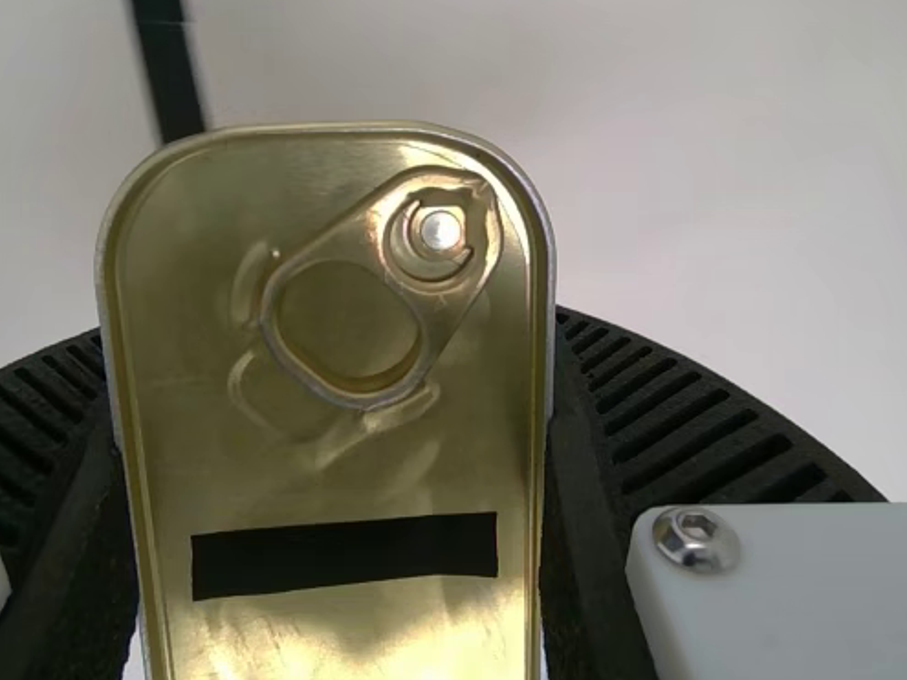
The longest visible dimension of the short black strip is 1.5 in.
The short black strip lies at roughly 3.6 in from the camera.
